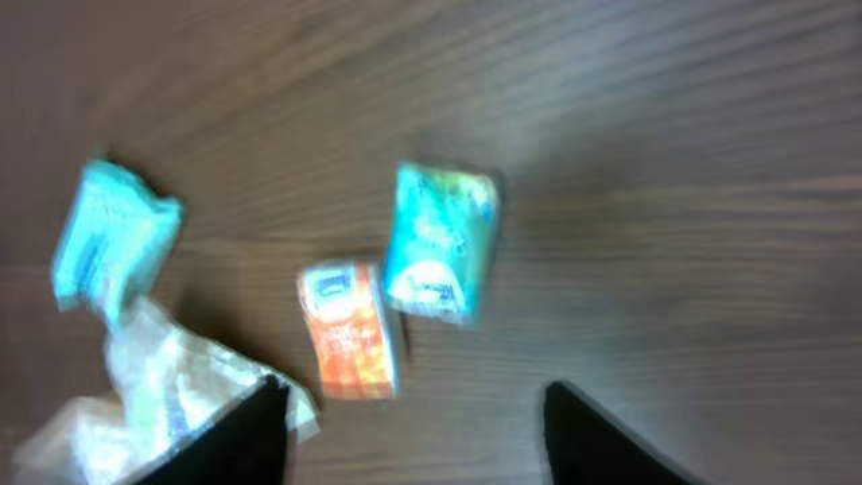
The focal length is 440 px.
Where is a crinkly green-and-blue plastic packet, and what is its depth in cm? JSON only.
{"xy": [121, 229], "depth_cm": 29.7}
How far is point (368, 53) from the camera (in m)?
0.240
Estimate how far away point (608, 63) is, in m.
0.206
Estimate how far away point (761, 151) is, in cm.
19.5
